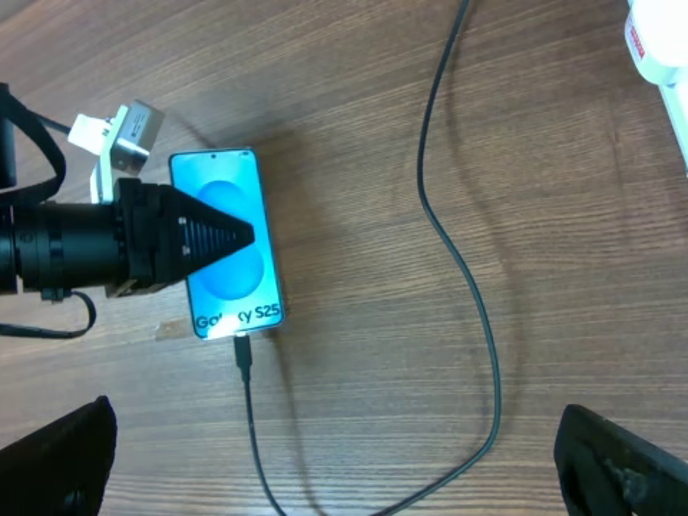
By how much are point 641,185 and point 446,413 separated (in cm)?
19.0

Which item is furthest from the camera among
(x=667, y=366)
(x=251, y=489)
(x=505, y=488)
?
(x=251, y=489)

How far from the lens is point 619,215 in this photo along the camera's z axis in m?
0.286

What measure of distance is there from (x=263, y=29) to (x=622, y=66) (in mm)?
270

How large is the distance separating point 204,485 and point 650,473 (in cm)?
39.8

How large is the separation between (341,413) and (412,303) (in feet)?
0.326

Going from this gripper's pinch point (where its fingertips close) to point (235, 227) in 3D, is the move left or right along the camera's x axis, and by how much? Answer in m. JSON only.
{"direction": "left", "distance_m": 0.076}

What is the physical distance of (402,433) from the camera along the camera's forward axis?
0.331 metres

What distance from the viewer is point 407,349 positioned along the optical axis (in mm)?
332

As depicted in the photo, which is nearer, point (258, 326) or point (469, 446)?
point (469, 446)

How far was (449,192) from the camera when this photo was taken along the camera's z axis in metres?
0.325

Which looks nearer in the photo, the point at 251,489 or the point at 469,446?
the point at 469,446

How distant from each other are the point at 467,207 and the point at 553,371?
120 millimetres

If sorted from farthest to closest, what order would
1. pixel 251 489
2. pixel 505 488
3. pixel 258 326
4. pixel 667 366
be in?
pixel 251 489
pixel 258 326
pixel 505 488
pixel 667 366

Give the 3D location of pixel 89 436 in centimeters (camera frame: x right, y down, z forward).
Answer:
(-4.7, 3.3, 8.5)

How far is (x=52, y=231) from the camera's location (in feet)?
0.877

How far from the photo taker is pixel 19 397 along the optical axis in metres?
0.483

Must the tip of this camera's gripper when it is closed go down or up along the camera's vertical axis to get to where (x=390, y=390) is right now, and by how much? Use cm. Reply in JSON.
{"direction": "down", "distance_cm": 6.1}

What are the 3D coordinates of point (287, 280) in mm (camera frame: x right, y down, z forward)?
(-45, 18, 369)

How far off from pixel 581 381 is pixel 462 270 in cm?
10.0

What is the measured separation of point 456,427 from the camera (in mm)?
317

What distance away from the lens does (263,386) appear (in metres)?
0.374

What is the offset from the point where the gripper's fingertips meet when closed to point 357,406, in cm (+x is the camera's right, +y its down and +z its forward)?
(1.2, 7.5, 24.9)

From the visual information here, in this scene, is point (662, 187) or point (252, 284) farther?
point (252, 284)

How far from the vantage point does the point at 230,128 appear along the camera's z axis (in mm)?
395

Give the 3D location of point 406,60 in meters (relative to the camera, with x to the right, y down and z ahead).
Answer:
(0.046, -0.144, 0.339)

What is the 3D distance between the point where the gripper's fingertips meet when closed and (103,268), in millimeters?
241
